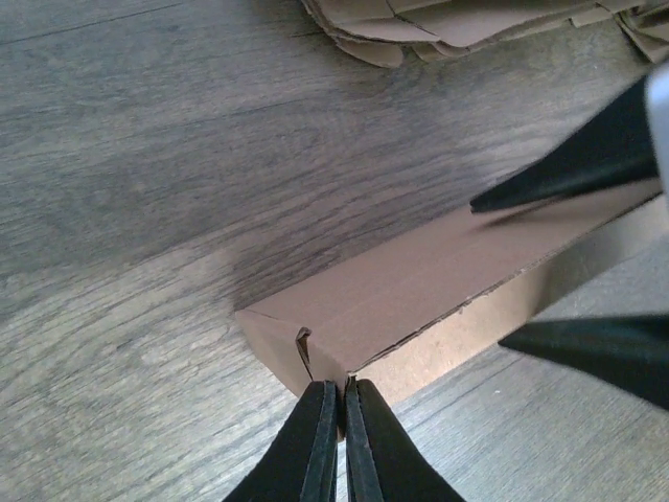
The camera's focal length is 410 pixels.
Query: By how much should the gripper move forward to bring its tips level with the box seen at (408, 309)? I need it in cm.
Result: ~3.6 centimeters
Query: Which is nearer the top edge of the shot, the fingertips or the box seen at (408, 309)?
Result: the box seen at (408, 309)
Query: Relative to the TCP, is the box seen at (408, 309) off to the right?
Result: yes
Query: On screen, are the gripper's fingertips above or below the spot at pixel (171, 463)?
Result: above
